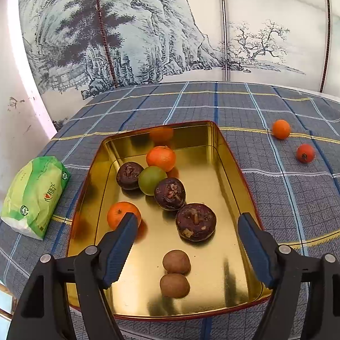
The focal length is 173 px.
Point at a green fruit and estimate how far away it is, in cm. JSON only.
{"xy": [151, 180], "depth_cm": 19.9}
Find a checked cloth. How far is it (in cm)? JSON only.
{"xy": [315, 204], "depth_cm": 18.1}
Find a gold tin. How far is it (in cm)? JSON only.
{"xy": [225, 159], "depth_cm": 21.5}
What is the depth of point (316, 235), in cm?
15.0
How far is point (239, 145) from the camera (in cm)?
28.0
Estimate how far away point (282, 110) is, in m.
0.37
